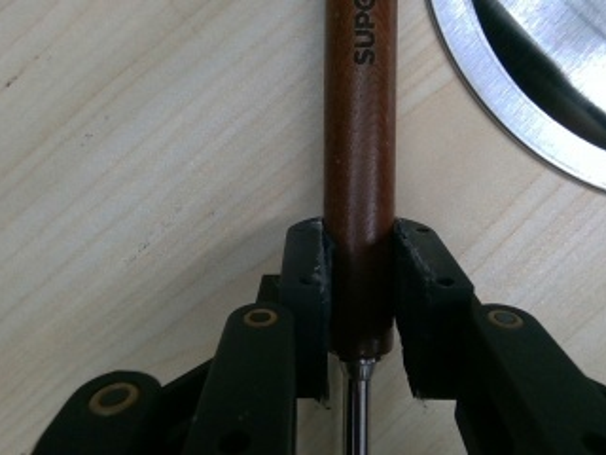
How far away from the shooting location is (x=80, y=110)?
0.381ft

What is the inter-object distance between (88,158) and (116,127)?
1.2cm

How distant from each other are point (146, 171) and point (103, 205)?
1.5 centimetres

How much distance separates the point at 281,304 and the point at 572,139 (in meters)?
0.091

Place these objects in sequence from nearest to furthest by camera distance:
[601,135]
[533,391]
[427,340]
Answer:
[533,391] < [427,340] < [601,135]

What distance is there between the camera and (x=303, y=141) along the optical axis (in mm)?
113

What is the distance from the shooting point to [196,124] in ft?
0.377

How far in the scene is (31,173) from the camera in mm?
117

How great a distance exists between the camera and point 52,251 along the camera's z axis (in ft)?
0.383

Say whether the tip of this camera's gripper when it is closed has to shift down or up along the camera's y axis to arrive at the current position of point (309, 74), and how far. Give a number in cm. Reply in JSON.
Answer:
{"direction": "up", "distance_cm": 5.0}

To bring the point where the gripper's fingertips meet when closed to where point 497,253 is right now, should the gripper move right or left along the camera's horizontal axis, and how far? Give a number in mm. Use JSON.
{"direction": "right", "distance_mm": 39}

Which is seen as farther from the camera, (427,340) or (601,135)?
(601,135)

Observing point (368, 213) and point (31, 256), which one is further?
point (31, 256)

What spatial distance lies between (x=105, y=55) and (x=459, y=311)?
11.2cm

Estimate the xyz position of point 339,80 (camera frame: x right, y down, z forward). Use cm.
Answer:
(0.8, -3.1, 8.6)

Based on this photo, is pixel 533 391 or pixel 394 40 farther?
pixel 394 40

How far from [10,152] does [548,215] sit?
0.150m

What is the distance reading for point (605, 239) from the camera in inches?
4.30

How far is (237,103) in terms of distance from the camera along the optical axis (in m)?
0.114

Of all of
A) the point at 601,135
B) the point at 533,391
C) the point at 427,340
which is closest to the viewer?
the point at 533,391

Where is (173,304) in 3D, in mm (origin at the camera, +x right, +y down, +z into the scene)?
(-36, 21, 115)

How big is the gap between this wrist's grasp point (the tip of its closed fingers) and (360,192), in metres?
0.031

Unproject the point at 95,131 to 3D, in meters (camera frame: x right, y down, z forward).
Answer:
(-0.057, -0.027, 0.116)

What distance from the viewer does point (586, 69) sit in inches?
4.16

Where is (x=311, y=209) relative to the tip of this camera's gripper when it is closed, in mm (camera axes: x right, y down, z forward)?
(-12, -12, 1)

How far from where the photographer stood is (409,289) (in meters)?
0.080

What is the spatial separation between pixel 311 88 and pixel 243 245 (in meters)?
0.047
